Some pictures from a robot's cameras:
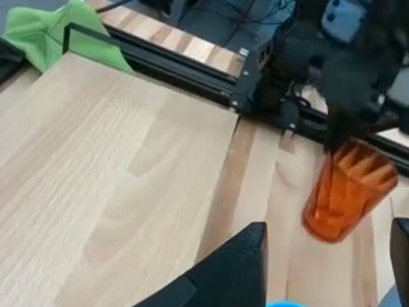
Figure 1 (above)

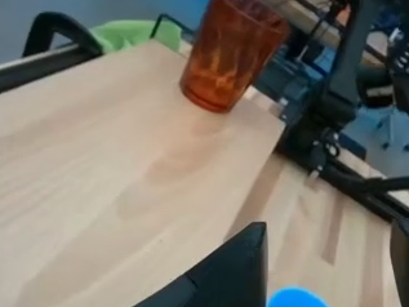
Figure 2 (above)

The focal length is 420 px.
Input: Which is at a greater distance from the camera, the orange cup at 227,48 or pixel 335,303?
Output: Pixel 335,303
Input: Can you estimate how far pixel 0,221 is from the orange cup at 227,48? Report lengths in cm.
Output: 26 cm
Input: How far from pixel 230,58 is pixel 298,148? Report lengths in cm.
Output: 39 cm
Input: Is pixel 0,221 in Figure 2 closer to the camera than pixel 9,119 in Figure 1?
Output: Yes
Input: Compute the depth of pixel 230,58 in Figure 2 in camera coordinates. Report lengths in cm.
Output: 43 cm
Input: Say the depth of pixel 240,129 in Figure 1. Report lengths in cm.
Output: 73 cm
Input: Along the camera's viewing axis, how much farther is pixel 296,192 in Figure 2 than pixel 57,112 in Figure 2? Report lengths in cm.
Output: 36 cm
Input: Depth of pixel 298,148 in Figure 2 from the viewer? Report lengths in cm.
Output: 78 cm
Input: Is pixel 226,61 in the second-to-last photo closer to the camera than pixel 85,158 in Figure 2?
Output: No
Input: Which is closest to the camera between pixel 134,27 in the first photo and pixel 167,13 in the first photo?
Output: Pixel 134,27 in the first photo
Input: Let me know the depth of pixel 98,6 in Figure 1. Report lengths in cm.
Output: 85 cm
